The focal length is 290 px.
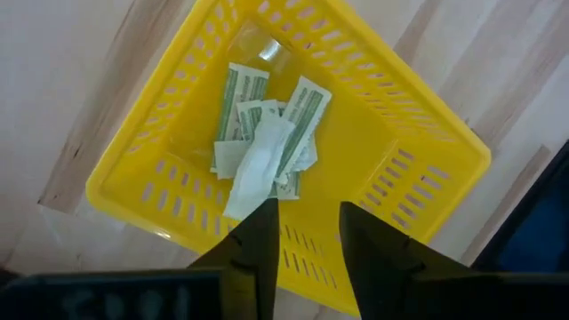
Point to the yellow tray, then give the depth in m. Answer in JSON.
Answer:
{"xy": [418, 133], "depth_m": 0.166}

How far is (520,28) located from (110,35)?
249 mm

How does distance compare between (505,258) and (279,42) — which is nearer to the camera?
(279,42)

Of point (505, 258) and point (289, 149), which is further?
point (505, 258)

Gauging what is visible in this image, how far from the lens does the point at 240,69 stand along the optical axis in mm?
148

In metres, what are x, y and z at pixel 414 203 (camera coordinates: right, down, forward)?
(0.072, 0.023, 0.163)

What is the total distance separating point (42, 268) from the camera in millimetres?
160

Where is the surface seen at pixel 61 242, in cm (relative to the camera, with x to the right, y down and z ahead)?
(-12.5, 4.4, 15.8)

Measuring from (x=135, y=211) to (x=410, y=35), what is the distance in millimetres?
175

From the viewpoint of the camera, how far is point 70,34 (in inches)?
5.12

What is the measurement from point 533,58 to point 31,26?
29.8 centimetres

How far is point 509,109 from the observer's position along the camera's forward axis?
0.212 m

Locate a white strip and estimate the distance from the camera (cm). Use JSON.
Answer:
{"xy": [259, 164], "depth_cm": 15.6}

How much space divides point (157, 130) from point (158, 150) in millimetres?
17

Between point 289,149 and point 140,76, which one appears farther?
point 289,149

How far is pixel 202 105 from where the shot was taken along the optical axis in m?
0.151

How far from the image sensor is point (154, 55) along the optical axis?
141 mm

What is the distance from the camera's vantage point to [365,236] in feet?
0.261

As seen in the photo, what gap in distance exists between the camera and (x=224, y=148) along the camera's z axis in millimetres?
157
